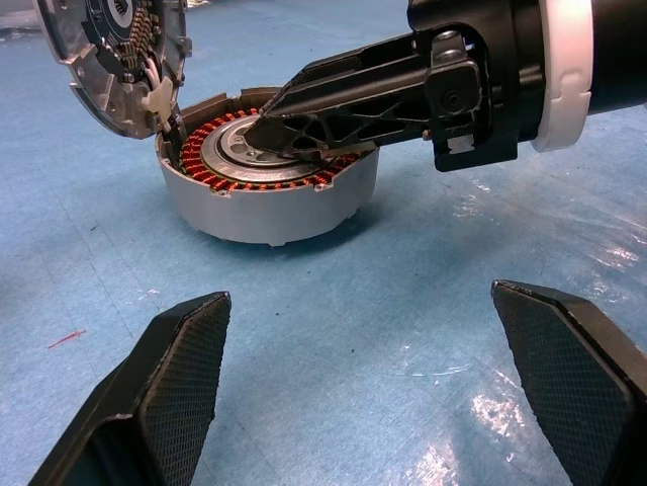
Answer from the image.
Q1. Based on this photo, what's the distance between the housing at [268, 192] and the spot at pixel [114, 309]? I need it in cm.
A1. 7.0

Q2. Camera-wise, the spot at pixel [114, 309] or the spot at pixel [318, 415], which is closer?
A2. spot at pixel [318, 415]

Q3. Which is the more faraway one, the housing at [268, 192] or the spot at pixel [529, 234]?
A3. spot at pixel [529, 234]

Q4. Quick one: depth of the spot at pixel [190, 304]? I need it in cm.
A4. 9.0

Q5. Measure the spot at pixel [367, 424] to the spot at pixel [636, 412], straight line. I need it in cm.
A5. 6.9

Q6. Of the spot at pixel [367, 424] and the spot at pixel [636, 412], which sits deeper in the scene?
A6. spot at pixel [367, 424]

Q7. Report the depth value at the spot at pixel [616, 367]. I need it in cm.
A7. 6.3

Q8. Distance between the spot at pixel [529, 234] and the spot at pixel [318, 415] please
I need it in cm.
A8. 12.2

